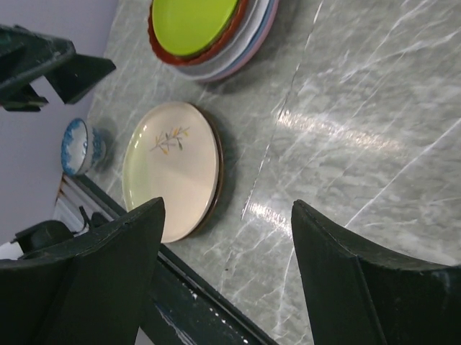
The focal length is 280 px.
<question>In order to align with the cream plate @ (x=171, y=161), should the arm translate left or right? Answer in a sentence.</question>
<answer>To bring the tool in line with the cream plate @ (x=171, y=161), nudge it left.</answer>
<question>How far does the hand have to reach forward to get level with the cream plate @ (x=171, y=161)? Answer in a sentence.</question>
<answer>Along where the gripper points, the separation between its tips and the cream plate @ (x=171, y=161) is 20.0 cm.</answer>
